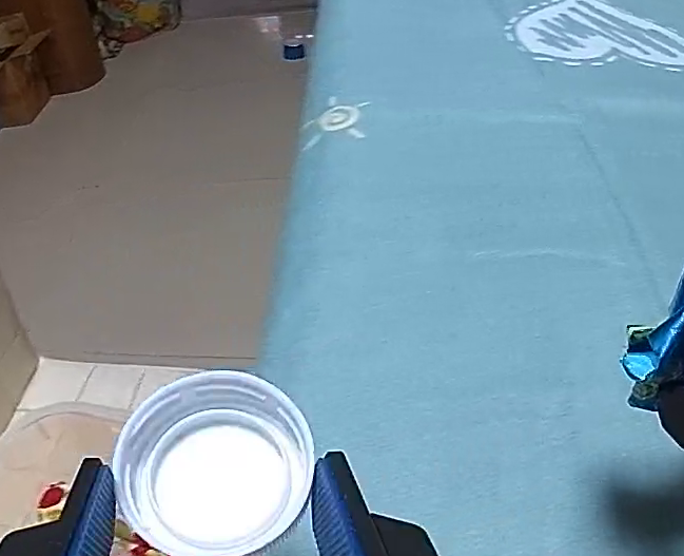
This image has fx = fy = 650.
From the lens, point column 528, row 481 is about 18.7 cm away.
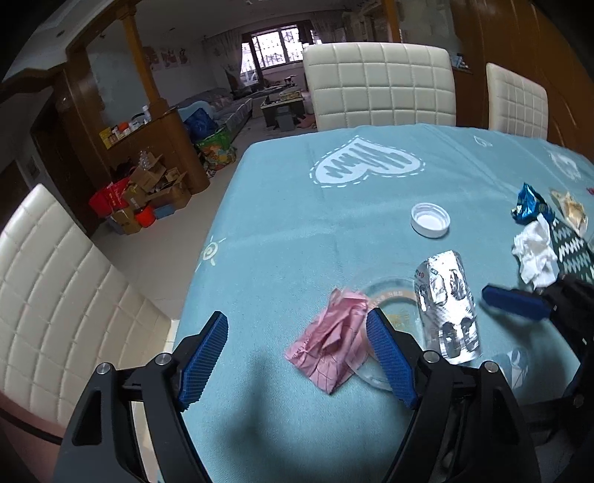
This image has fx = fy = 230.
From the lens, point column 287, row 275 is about 19.1 cm away.
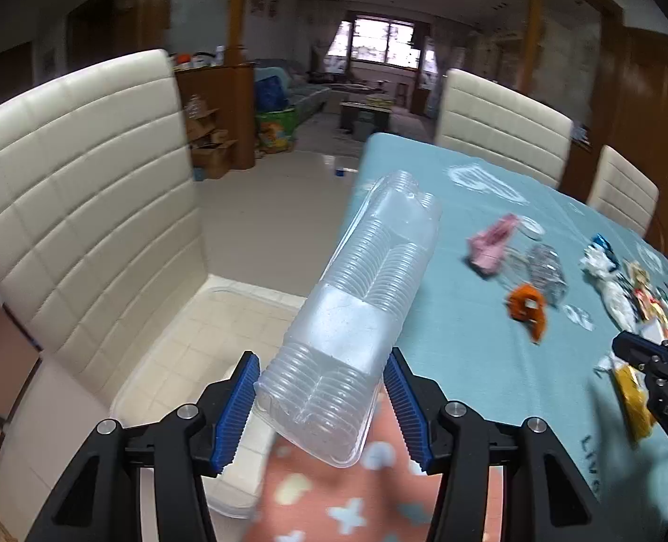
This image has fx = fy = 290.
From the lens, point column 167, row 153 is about 38.9 cm away.
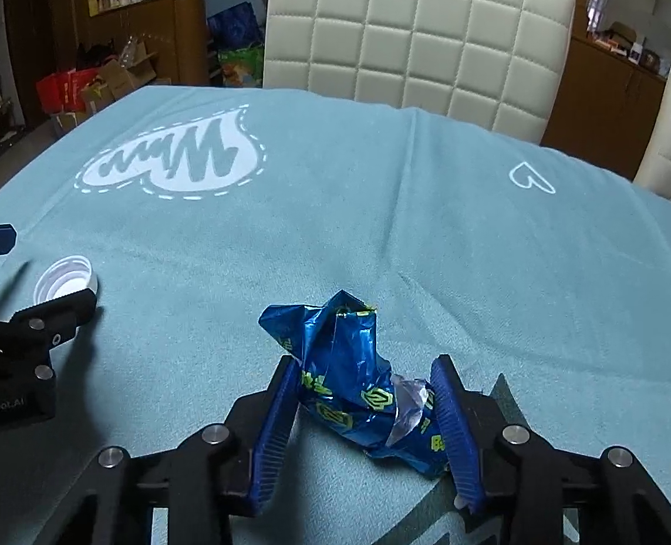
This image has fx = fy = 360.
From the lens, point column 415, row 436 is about 10.0 cm away.
